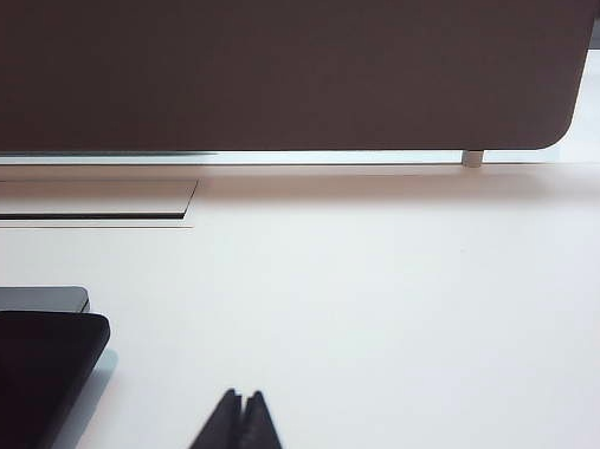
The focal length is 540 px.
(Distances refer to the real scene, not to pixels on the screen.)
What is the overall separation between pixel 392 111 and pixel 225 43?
197 millimetres

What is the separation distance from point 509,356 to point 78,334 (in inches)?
10.53

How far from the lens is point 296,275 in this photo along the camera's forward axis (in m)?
0.43

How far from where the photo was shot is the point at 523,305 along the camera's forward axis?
0.40 metres

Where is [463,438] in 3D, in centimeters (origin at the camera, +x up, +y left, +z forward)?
(-11.5, -8.8, 29.5)

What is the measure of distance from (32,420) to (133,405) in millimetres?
61

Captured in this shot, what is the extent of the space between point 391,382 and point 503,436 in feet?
0.22

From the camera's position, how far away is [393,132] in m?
0.61

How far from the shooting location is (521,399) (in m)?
0.32

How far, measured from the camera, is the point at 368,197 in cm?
56.5

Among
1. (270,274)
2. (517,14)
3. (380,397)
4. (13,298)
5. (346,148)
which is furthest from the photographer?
(346,148)

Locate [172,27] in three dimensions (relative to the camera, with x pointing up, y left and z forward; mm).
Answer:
(201, 131, 544)

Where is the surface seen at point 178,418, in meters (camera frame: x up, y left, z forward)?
(-0.109, 0.068, 0.306)

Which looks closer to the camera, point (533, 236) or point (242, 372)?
point (242, 372)

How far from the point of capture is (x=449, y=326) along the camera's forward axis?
379 mm

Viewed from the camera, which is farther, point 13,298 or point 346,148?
point 346,148

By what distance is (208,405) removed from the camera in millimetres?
315

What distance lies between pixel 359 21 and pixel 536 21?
0.598ft

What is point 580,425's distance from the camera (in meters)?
0.30

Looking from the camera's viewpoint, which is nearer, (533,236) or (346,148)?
(533,236)

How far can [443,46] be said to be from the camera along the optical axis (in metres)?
0.56

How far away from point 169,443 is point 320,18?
0.42m

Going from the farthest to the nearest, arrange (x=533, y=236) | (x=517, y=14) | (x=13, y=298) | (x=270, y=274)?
(x=517, y=14)
(x=533, y=236)
(x=270, y=274)
(x=13, y=298)
